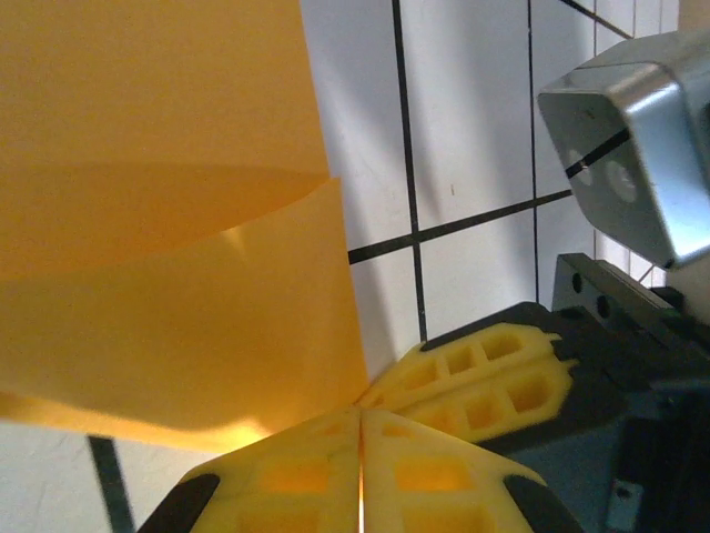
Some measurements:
Which sits closer to the camera, point [182, 320] or point [649, 275], in this frame? Point [182, 320].
Point [246, 149] or point [328, 363], which one's closer? Point [246, 149].
Point [22, 208] or point [571, 506], which one's closer? Point [22, 208].
Checking: how far is point [558, 400] from my camera right now (centimeters)? 9.4 cm.
Next, the distance between point [22, 208] and point [328, 363]. Report lengths in centimeters. 7.5 cm.
